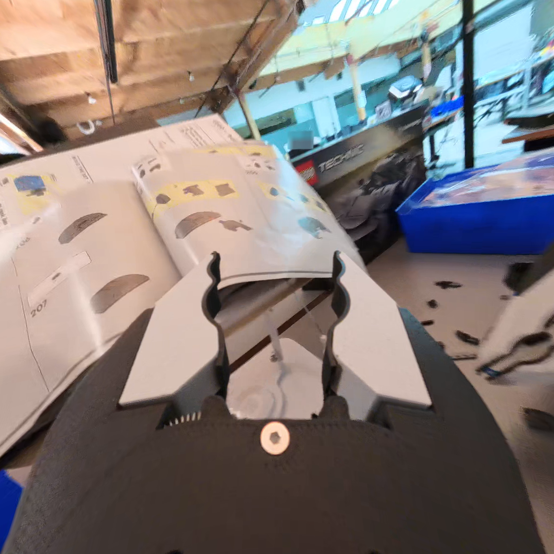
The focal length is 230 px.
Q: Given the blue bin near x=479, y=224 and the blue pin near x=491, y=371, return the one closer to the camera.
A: the blue pin
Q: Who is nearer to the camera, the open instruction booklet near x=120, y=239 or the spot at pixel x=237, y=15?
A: the open instruction booklet near x=120, y=239
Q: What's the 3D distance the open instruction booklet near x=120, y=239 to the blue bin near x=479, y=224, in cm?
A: 51.8 cm
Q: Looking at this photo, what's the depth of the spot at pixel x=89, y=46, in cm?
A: 305.5 cm
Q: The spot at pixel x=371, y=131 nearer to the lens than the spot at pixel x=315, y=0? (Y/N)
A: Y
